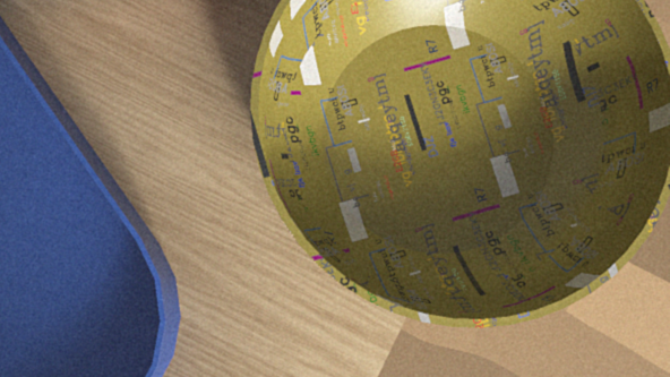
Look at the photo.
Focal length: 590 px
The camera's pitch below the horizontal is 80 deg.
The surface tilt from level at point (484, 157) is 0 deg.
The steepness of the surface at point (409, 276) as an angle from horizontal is 44 deg.
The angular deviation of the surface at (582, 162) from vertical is 47 deg.
